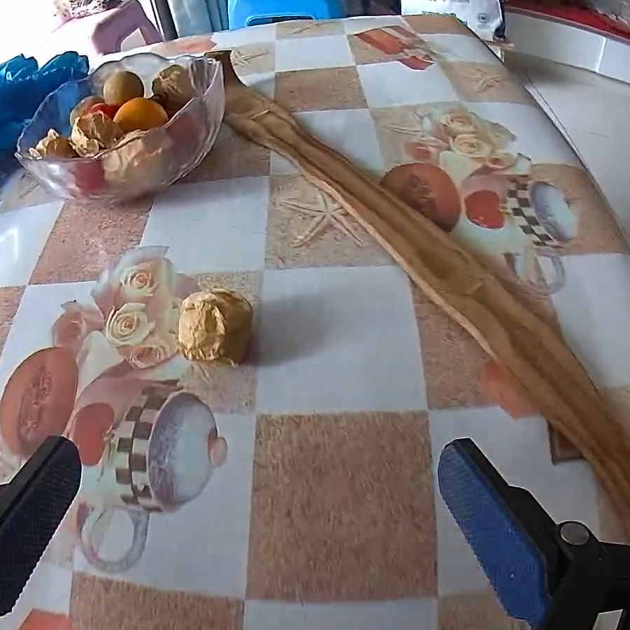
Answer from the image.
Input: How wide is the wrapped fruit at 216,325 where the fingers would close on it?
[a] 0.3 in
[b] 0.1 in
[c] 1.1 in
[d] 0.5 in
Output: c
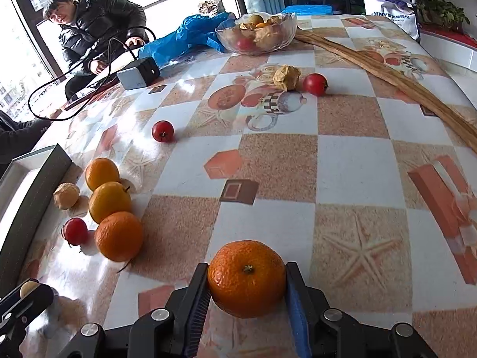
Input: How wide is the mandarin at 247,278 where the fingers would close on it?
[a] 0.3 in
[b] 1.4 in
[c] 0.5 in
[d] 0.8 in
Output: b
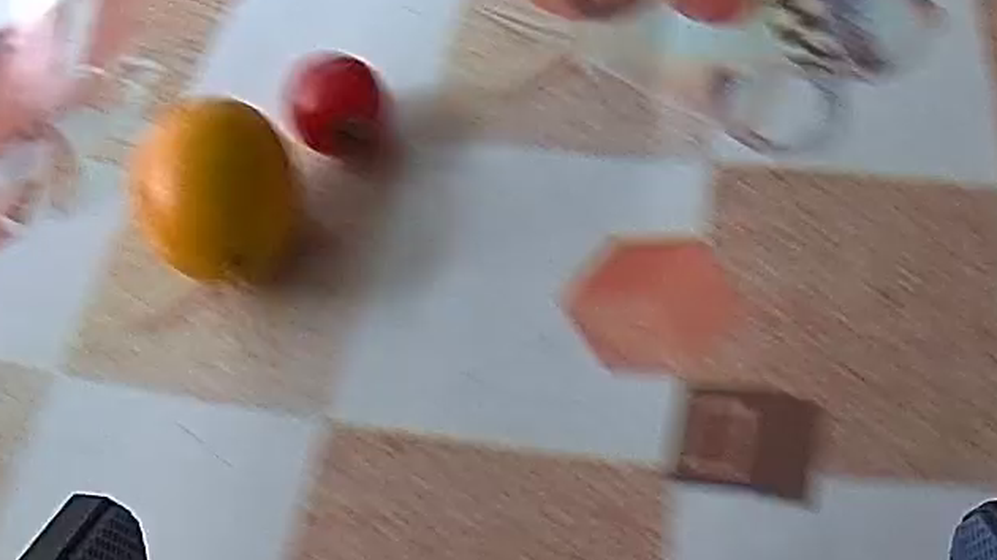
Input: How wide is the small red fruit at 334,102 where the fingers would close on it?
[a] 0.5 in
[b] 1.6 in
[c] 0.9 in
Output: c
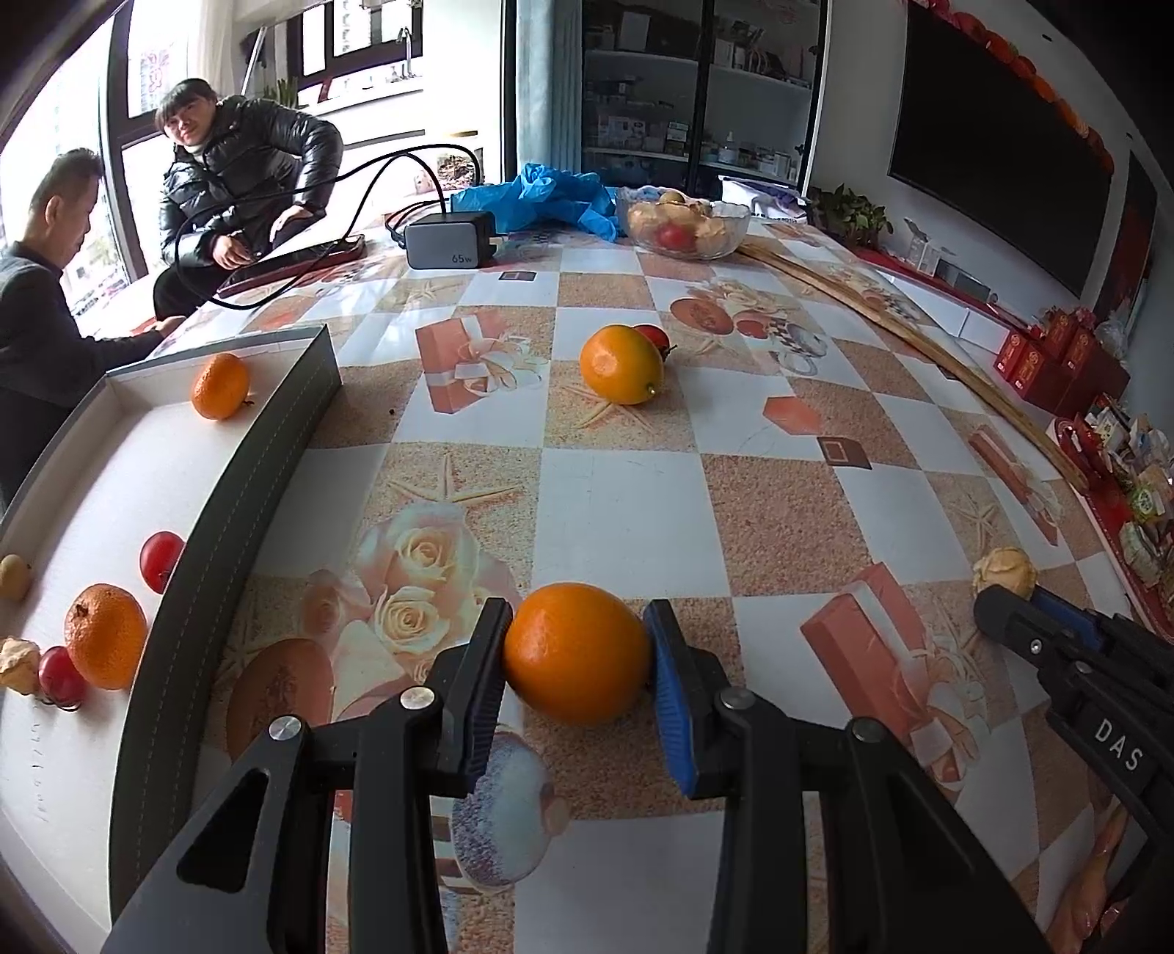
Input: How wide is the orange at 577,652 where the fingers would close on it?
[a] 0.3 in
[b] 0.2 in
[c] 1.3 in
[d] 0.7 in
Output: c
